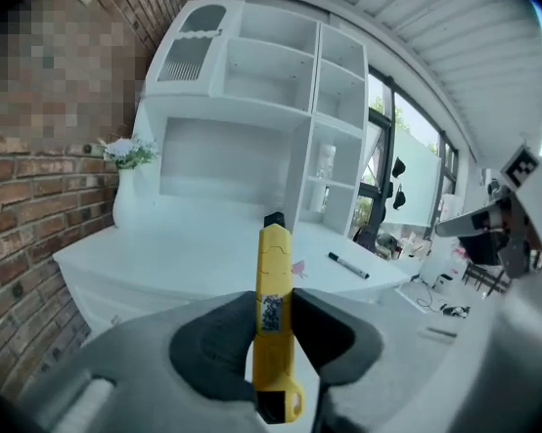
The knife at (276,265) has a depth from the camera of 4.3 inches.
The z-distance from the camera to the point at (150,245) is 13.2 inches.
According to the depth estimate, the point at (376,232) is 56.0 inches from the camera.
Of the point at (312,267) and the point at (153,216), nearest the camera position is the point at (312,267).
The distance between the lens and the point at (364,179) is 58.6 inches.
